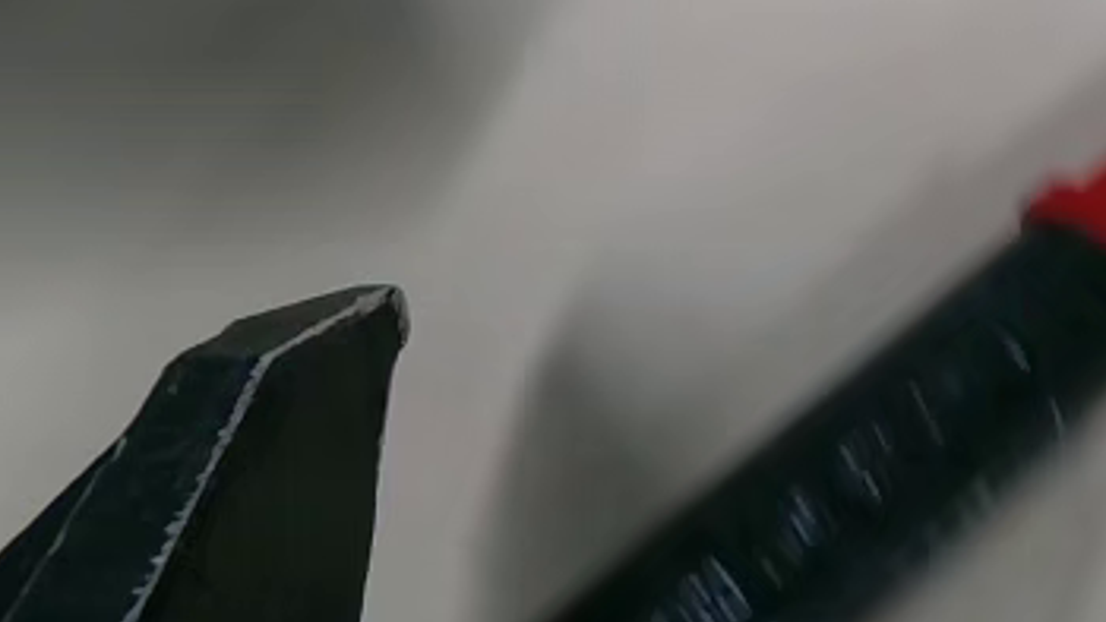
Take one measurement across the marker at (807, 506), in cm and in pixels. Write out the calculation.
Actual span: about 1.7 cm
Endpoints: (760, 451), (885, 597)
Span in pixels = sqrt((885 - 760)^2 + (597 - 451)^2) = 192 px
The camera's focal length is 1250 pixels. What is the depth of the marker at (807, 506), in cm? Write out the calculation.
Distance from the camera = focal length * actual span / span in pixels = 1250 * 1.7 / 192 = 11.1 cm
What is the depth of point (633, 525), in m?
0.125
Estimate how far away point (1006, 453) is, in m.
0.116
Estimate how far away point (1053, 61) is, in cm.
15.2
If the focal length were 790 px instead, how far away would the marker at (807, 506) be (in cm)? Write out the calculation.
Distance from the camera = focal length * actual span / span in pixels = 790 * 1.7 / 192 = 7.0 cm
